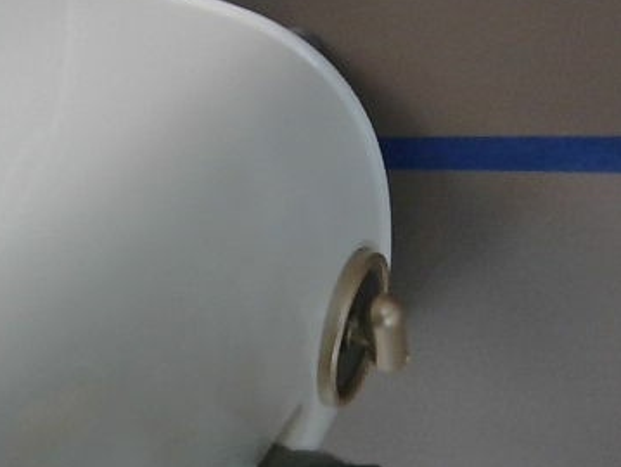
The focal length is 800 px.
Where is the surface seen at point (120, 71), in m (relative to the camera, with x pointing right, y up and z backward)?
(-0.040, 0.034, -0.166)

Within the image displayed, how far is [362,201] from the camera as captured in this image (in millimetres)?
191

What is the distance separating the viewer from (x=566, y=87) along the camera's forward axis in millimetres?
189

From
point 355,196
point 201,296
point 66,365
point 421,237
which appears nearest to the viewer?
point 66,365

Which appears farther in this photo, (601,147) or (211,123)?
(601,147)

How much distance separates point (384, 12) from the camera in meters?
0.197

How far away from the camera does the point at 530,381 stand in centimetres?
24.3

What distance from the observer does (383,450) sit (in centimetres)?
28.9

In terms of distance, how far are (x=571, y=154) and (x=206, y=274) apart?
0.100 metres

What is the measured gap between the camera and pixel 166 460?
14.1 cm

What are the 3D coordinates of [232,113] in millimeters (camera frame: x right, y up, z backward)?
(-16, 25, -165)

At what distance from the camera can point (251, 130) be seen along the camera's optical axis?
16.5 centimetres

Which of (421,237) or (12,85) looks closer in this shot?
(12,85)

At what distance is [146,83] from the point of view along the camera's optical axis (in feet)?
0.537

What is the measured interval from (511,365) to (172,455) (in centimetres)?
13.2

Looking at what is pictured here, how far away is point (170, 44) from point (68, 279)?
0.223 ft

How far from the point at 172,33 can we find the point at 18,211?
65 millimetres

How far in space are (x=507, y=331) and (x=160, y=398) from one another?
0.128 meters

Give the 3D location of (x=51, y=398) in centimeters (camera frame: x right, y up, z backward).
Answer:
(-4.0, -2.6, -12.4)

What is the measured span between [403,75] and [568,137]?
43 millimetres

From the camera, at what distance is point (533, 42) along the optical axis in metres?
0.186

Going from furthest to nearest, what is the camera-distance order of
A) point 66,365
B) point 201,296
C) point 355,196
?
point 355,196
point 201,296
point 66,365
